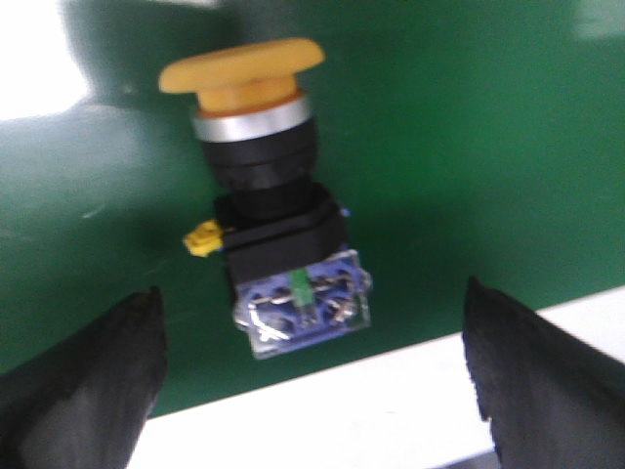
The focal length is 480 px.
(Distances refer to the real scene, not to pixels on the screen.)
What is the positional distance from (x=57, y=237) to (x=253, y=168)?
6.0cm

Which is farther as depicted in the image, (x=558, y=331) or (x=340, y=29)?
(x=340, y=29)

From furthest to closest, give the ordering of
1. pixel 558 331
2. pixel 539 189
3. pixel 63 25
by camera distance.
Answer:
pixel 539 189 → pixel 63 25 → pixel 558 331

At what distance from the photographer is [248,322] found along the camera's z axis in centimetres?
12.4

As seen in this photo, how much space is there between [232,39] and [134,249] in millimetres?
62

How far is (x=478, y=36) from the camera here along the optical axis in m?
0.140

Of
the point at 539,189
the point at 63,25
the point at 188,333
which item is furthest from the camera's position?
the point at 539,189

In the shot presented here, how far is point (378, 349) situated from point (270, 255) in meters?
0.077

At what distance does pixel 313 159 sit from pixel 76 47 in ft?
0.205

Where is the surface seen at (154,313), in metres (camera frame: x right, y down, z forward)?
(-0.036, 0.022, 0.110)

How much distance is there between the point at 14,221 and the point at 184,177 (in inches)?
1.71

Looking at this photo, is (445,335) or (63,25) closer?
(63,25)

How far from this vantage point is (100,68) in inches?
4.66

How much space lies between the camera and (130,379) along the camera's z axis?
9.8cm

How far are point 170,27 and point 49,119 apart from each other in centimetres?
3.7

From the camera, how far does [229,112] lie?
0.102 meters

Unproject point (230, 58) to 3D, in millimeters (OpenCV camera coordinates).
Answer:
(-17, -32, 98)

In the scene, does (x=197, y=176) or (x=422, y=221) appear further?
(x=422, y=221)

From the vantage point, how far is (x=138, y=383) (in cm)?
10.1

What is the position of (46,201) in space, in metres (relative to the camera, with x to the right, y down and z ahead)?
(-0.068, -0.003, 0.124)

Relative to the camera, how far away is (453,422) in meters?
0.263

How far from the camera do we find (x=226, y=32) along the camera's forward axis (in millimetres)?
123

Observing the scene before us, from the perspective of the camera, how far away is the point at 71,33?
115 mm
